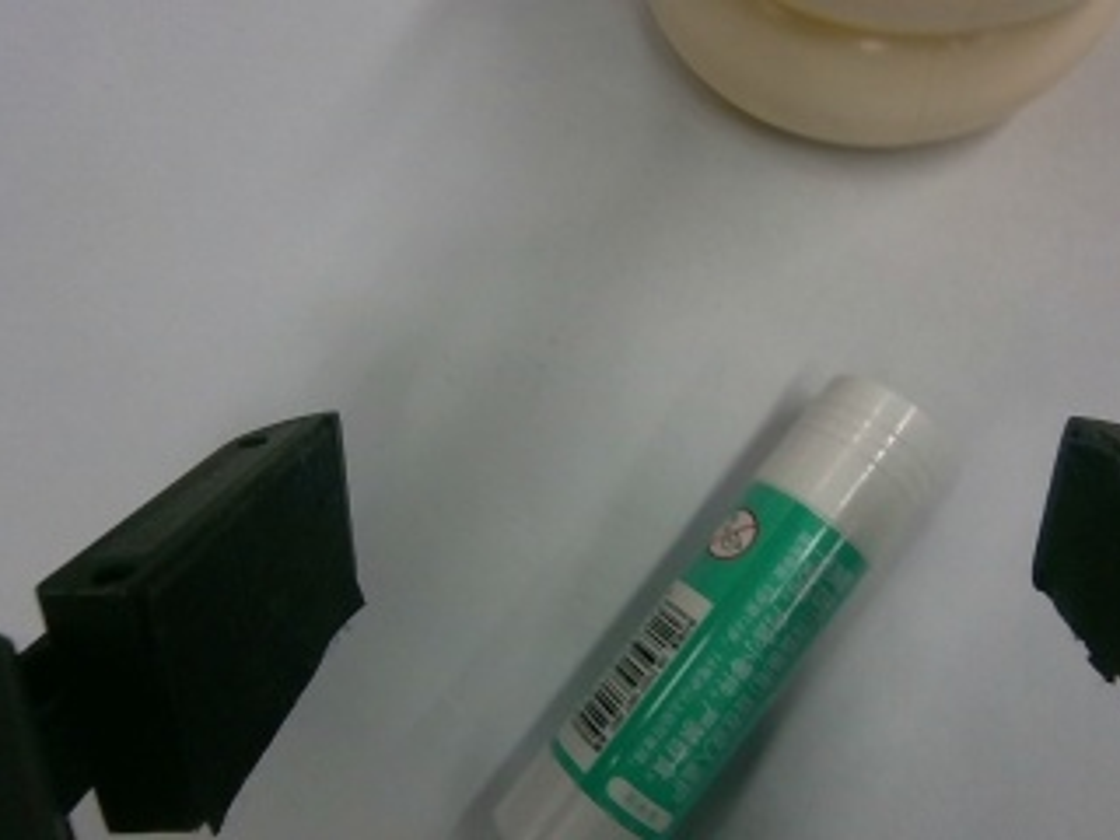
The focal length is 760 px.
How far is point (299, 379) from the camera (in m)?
0.161
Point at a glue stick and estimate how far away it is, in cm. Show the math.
Location: (614, 782)
Opposite edges: (667, 589), (786, 681)
Size in pixels = √((786 − 667)² + (681 − 589)²) = 150 px
Real size ≈ 2.4 cm
Depth = focal length × real size ÷ size in pixels = 760 × 2.4 ÷ 150 = 12.2 cm
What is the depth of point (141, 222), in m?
0.172
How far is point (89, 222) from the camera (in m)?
0.173
